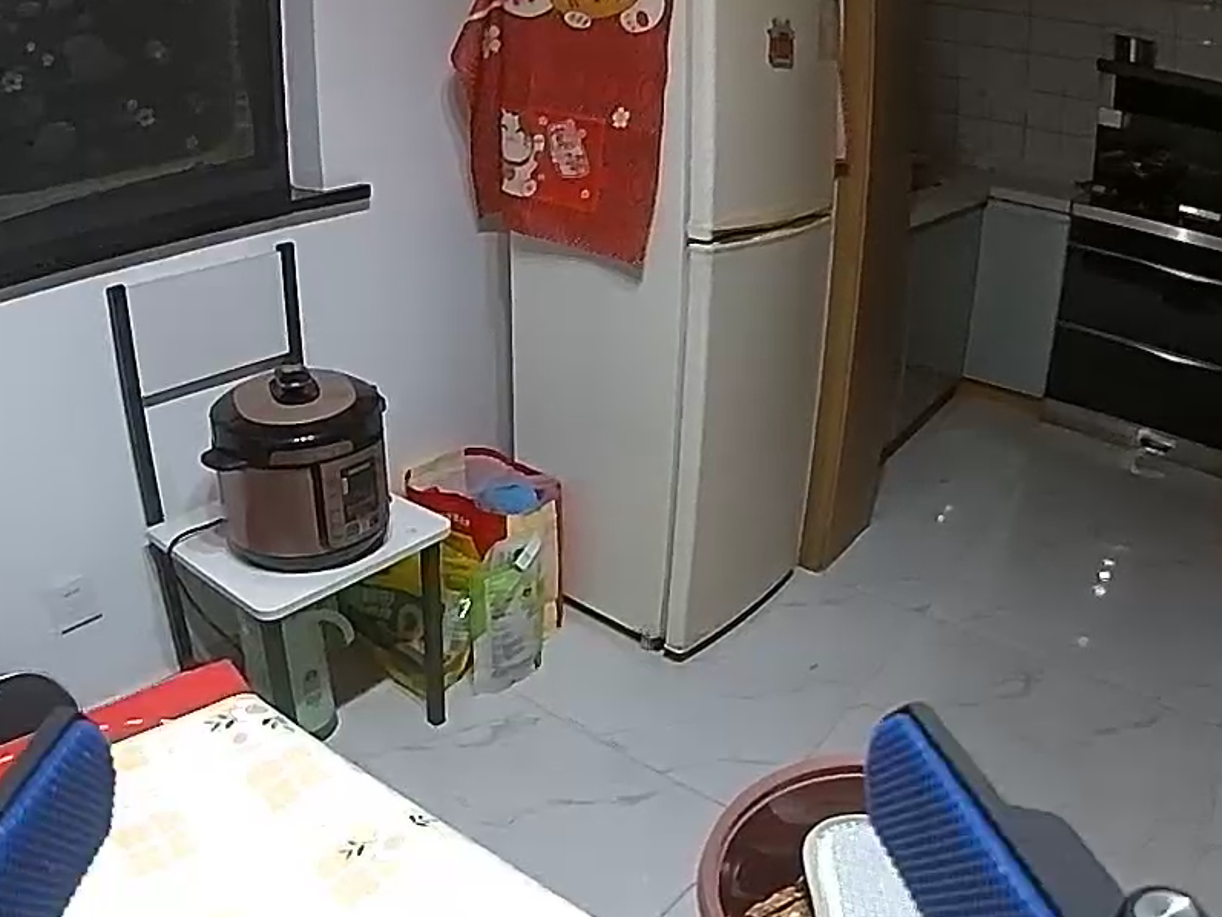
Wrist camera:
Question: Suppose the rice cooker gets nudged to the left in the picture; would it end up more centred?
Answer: No.

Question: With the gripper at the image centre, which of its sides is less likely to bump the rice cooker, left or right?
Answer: Right.

